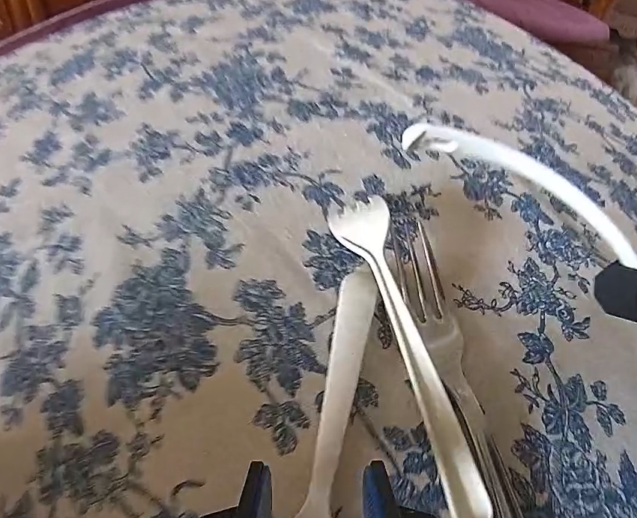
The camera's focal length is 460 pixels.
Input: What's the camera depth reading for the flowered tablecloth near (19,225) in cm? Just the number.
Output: 21
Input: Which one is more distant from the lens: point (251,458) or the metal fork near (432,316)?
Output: metal fork near (432,316)
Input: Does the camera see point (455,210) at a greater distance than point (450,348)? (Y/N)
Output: Y
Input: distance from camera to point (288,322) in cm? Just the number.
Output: 17
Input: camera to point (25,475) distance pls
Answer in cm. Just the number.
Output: 13
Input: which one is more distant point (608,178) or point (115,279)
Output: point (608,178)
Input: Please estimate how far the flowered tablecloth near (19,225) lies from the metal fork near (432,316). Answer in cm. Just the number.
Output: 21
